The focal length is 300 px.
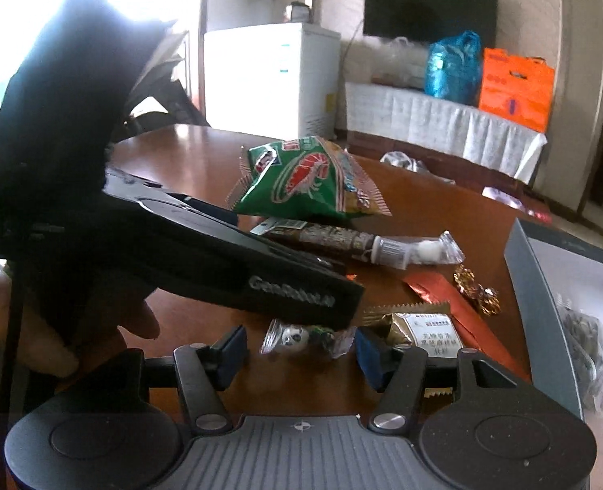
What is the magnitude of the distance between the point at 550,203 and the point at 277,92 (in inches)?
85.82

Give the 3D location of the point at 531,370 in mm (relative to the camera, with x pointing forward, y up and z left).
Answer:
(149, -87, -162)

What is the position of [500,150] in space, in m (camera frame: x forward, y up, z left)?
(1.433, 0.582, -1.184)

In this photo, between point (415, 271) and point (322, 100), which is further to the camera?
point (322, 100)

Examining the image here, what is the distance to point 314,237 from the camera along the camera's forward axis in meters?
0.25

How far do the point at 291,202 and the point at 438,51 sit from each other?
189.0cm

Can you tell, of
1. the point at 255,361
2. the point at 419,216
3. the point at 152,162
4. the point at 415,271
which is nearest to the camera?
the point at 255,361

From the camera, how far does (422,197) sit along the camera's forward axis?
14.19 inches

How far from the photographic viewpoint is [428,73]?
1576mm

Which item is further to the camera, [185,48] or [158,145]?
[185,48]

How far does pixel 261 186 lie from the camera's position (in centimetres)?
25.9

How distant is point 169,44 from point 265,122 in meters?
1.09

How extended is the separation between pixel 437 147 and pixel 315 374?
1884 millimetres

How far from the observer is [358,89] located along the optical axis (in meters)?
1.79

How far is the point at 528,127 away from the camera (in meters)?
1.27

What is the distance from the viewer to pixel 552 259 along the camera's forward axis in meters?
0.23

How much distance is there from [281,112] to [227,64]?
24.33 inches

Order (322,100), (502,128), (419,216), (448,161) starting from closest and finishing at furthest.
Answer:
(419,216) → (502,128) → (448,161) → (322,100)

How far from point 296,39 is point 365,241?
1866 millimetres

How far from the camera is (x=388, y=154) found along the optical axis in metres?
1.83

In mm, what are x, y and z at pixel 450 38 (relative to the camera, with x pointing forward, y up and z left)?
(1420, 1371, -968)

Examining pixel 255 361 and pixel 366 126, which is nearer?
pixel 255 361

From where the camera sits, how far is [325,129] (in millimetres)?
2245
